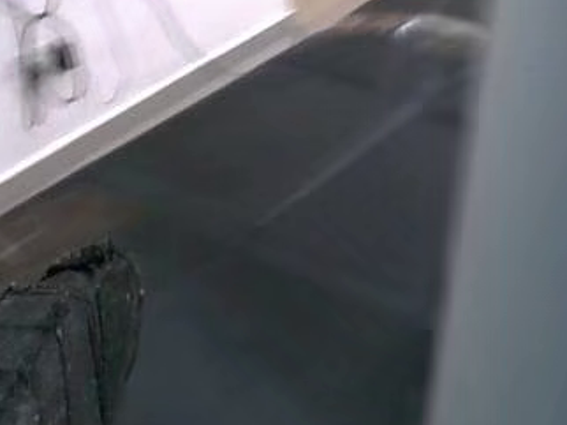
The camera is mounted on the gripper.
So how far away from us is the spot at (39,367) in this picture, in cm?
Estimated at 7.4 centimetres.
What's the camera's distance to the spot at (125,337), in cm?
Approximately 9.5 centimetres.
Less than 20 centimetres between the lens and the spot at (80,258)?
yes
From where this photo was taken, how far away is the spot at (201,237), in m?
Around 0.425 metres.
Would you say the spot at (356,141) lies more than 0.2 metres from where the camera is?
yes
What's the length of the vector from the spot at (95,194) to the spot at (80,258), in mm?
They're about 380 millimetres apart.
